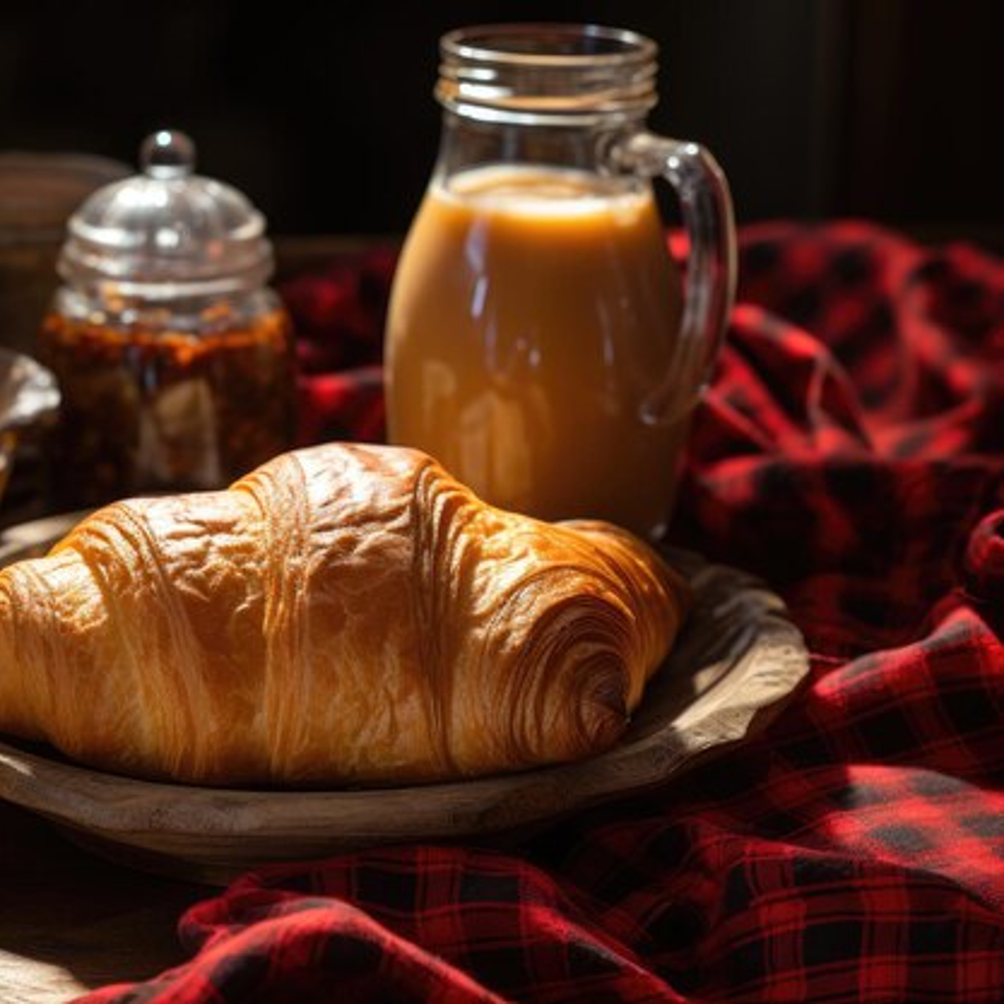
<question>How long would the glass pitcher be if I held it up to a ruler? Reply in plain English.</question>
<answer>Approximately 5.5 inches.</answer>
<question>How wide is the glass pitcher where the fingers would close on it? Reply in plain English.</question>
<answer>I'd put it at 3.8 inches.</answer>
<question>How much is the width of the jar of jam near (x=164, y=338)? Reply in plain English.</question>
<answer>I'd put it at 2.9 inches.</answer>
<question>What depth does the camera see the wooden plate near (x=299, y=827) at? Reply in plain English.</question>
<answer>About 31.0 inches from the camera.</answer>
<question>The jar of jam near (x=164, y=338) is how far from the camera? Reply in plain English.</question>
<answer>Looks like 39.9 inches.</answer>
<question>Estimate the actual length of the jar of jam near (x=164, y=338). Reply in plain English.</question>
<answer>Roughly 4.2 inches at its longest.</answer>
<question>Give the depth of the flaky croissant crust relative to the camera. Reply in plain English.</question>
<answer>It's 31.8 inches away.</answer>
